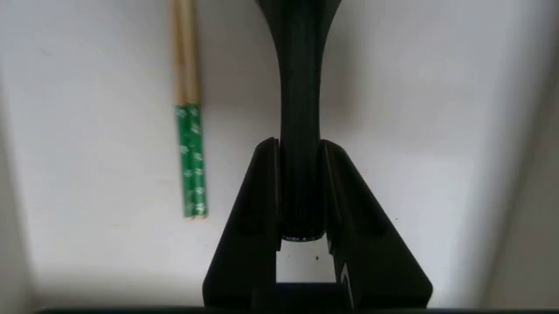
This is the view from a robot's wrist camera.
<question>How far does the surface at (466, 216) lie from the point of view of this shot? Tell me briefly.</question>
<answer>About 0.184 m from the camera.</answer>
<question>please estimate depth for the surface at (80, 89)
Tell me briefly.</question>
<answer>0.166 m.</answer>
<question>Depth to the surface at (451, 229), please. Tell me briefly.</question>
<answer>Somewhere near 0.186 m.</answer>
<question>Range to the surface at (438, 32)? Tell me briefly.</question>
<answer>About 0.160 m.</answer>
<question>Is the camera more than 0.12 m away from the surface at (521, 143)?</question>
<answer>Yes.</answer>
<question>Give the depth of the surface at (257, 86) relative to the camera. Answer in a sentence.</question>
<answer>The surface at (257, 86) sits about 0.164 m away.</answer>
